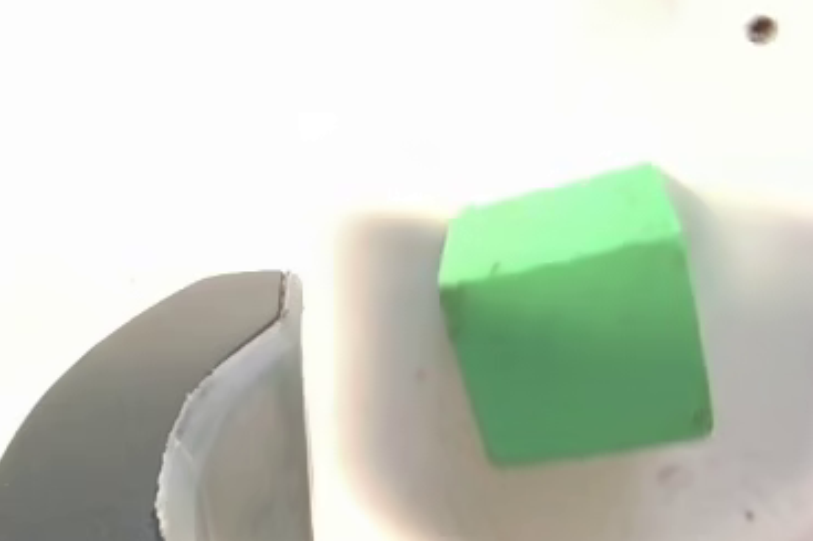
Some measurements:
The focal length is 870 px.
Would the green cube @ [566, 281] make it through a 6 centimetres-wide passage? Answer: Yes.
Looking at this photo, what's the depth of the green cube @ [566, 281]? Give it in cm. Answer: About 14.0 centimetres.
